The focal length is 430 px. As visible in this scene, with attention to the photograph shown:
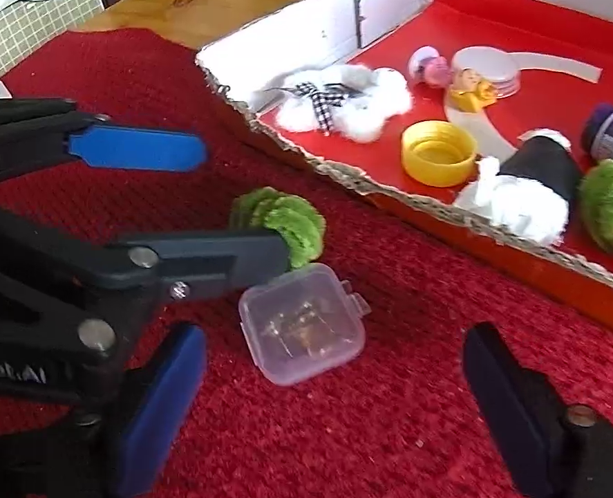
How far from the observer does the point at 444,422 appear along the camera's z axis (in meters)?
0.115

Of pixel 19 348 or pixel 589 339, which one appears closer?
pixel 19 348

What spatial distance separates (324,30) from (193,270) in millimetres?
183

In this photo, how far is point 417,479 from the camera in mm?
106

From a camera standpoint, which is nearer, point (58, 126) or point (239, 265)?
point (239, 265)

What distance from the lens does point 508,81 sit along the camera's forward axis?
0.642ft

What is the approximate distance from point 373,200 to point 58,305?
12.4 centimetres

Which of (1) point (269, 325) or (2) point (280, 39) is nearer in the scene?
(1) point (269, 325)

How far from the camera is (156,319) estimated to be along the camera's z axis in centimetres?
15.2

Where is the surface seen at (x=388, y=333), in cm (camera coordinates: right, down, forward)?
(2.6, 2.8, 13.6)

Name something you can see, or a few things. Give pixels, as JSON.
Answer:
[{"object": "small clear plastic case", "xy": [300, 322]}]

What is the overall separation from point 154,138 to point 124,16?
1.193 feet

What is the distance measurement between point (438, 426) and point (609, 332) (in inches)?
2.70

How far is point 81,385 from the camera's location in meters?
0.074

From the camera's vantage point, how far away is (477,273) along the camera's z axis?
0.142 meters

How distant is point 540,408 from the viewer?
0.239 feet

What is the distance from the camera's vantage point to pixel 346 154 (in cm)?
17.9

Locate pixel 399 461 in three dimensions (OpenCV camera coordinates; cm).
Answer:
(2.6, 6.2, 11.0)
